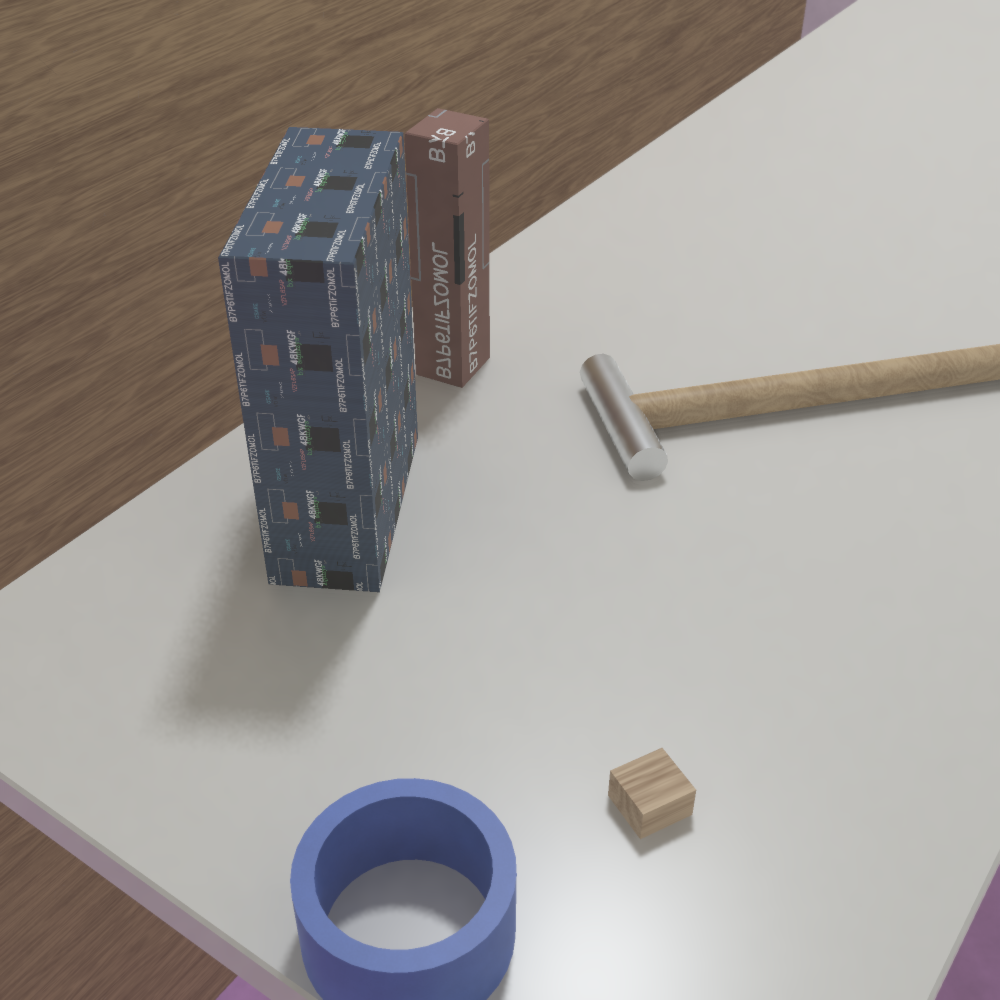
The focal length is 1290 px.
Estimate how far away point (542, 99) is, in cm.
141.9
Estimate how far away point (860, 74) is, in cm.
135.4
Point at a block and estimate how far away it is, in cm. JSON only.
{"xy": [651, 792], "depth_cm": 61.7}
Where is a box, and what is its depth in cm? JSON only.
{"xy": [325, 353], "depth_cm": 64.6}
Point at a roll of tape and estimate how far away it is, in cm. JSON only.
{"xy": [394, 836], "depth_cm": 59.7}
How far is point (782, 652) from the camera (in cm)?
71.4
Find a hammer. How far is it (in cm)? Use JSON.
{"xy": [763, 395], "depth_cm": 86.9}
